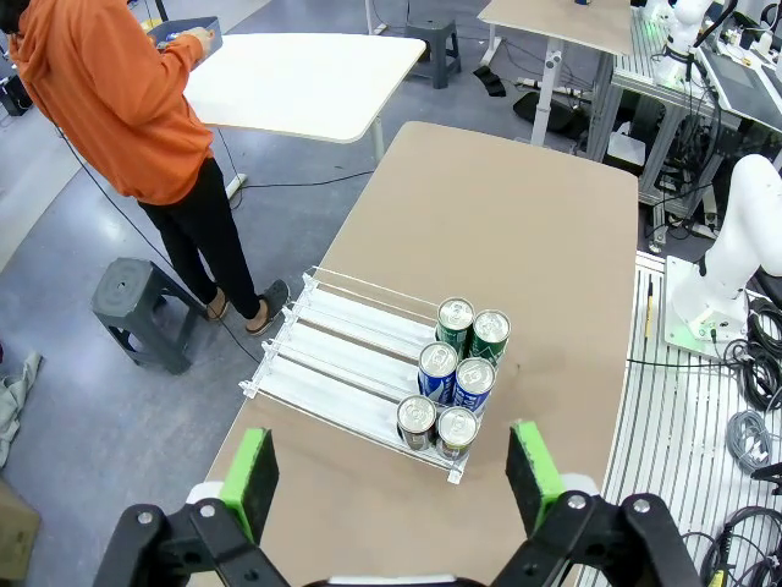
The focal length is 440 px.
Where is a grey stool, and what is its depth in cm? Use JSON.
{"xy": [135, 286], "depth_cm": 144.8}
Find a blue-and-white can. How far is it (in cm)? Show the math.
Location: (438, 360)
Opposite edges: (419, 370), (455, 374)
Size in the image = sqrt((455 - 419)^2 + (374 - 370)^2) = 36 px
Actual size: about 4.8 cm
Distance = focal length * actual size / size in the image = 440 * 4.8 / 36 = 58.7 cm
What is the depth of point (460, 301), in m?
0.620
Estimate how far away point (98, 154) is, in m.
0.879
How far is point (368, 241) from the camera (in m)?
0.865
